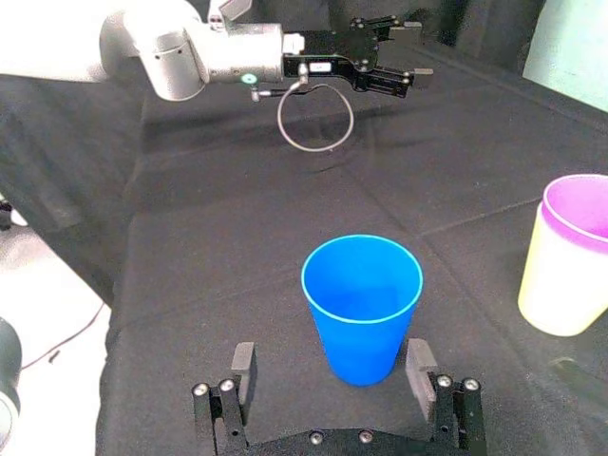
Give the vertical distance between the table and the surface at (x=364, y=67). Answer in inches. 4.3
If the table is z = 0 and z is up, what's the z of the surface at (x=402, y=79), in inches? 3.9
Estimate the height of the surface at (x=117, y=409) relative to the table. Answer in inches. 0.0
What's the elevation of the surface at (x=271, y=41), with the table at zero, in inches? 5.4
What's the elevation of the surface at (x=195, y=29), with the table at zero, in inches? 6.1
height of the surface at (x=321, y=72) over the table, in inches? 4.1
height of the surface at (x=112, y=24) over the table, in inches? 6.4
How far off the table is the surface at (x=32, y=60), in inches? 5.7
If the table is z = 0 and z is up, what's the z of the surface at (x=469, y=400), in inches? 3.9
